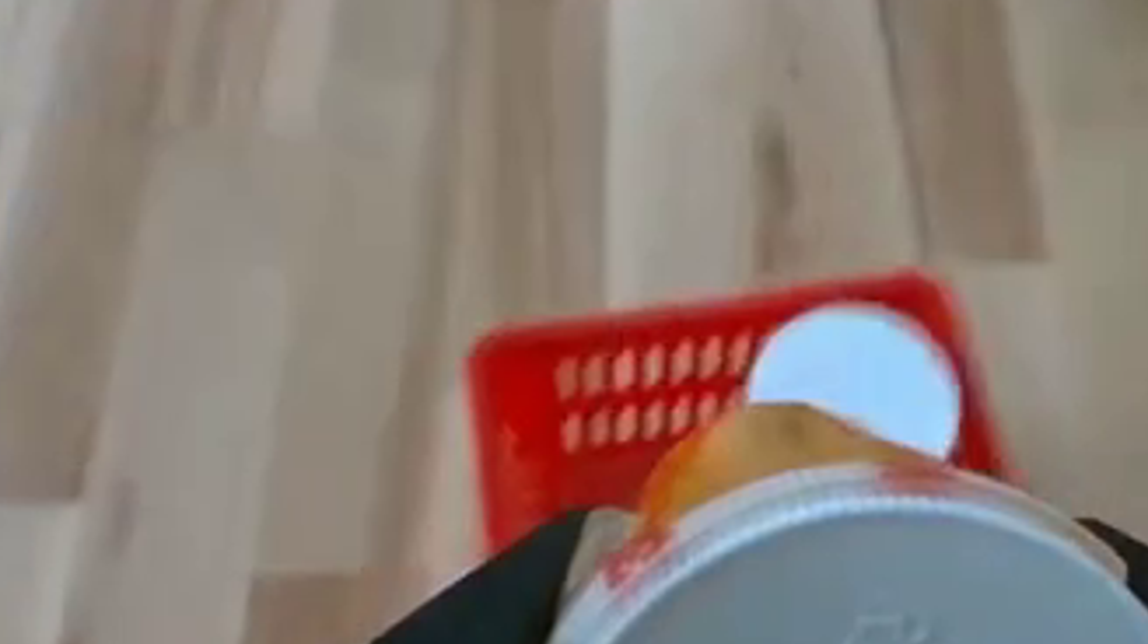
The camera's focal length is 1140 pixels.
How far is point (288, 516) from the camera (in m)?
0.291
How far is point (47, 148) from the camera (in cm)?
32.6
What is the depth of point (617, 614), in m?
0.070
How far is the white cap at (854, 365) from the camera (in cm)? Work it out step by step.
Real size ≈ 4.3 cm
Endpoints: (770, 340), (961, 397)
Size in the image = √((961 - 770)² + (397 - 340)²) = 199 px
Distance from the camera = focal length × real size / size in the image = 1140 × 4.3 / 199 = 24.6 cm
